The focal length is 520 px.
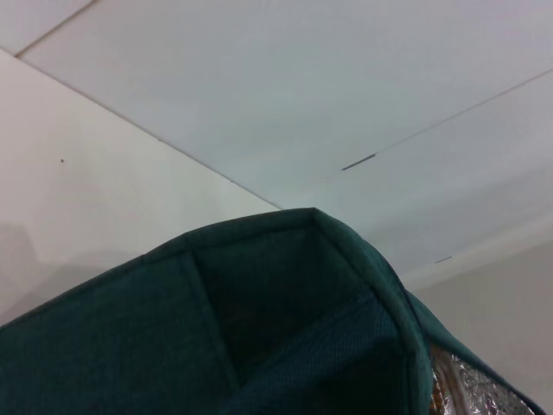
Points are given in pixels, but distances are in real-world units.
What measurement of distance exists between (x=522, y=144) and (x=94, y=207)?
563mm

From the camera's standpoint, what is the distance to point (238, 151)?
1.708 ft

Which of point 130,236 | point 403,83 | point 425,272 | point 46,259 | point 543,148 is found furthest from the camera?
point 425,272

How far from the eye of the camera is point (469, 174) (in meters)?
0.74

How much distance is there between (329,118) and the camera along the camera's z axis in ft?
1.65

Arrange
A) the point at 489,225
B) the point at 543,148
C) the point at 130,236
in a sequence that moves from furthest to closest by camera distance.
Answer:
the point at 489,225 > the point at 543,148 > the point at 130,236

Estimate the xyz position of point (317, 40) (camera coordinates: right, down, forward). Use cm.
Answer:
(3.5, -12.7, 39.6)

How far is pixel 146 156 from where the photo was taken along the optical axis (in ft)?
1.42

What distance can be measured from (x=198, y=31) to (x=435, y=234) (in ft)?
2.42

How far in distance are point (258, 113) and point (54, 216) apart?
0.22 m

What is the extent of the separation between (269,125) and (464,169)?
0.35 m

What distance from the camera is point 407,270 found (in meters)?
1.18

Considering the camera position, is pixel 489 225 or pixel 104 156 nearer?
pixel 104 156

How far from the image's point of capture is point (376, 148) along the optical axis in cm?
59.0

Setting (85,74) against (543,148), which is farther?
(543,148)

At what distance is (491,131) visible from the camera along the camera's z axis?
0.62m

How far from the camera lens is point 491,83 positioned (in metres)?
0.52

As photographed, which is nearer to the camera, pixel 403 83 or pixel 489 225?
pixel 403 83

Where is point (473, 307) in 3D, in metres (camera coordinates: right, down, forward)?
(0.510, 0.246, 1.334)

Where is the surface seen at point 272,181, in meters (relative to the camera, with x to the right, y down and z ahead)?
(0.002, -0.033, 0.604)

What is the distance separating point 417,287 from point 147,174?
108.0 cm

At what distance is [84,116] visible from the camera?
1.241 ft

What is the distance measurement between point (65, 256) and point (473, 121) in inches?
18.27
